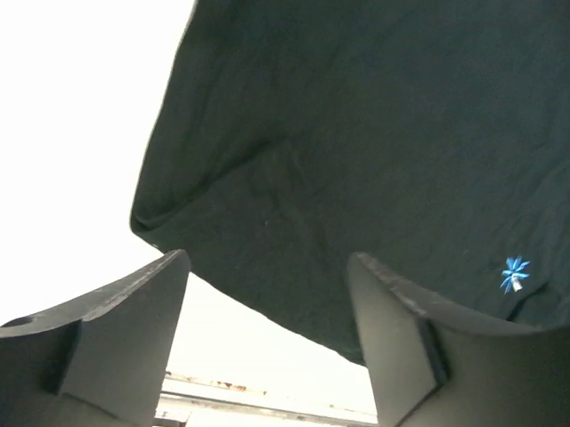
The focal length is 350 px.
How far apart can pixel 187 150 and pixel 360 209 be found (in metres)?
0.175

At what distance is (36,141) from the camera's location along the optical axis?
225 mm

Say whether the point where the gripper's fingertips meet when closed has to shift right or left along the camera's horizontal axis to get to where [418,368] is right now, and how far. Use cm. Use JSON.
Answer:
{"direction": "right", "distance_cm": 3.6}

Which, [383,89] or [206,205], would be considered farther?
[383,89]

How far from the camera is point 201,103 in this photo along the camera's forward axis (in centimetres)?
26.0

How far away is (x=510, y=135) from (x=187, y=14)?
392 mm

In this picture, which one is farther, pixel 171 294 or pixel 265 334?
pixel 265 334

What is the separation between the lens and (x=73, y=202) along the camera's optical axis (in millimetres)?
239

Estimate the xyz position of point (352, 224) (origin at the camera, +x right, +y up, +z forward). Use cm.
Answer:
(6.9, -0.5, 34.2)

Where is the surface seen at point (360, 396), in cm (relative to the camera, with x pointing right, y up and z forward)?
(8.6, -19.5, 38.0)

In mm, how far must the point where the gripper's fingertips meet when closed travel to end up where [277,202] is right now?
154

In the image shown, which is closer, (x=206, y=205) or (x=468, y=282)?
(x=206, y=205)

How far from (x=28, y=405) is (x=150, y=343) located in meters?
0.049

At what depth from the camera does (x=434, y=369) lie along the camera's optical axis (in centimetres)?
6.9

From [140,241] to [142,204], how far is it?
31 mm

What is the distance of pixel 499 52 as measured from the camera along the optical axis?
0.394m

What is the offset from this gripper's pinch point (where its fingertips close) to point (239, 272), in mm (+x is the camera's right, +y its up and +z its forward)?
(-31, -29, 149)

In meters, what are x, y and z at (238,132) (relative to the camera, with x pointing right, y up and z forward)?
(-0.035, 0.070, 0.277)

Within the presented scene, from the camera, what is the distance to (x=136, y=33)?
240 mm

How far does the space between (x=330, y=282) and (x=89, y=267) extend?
20.9 cm

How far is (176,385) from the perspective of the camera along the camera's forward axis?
290mm

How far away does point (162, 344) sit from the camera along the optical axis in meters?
0.121

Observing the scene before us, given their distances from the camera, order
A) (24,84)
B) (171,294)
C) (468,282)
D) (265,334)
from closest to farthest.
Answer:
1. (171,294)
2. (24,84)
3. (265,334)
4. (468,282)

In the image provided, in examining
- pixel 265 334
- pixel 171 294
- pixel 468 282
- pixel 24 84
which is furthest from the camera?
pixel 468 282

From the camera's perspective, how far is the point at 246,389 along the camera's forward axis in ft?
1.046

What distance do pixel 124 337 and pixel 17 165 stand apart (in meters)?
0.196

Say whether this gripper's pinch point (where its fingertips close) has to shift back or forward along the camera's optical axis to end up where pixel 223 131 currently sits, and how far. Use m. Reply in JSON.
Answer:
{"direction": "forward", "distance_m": 0.122}
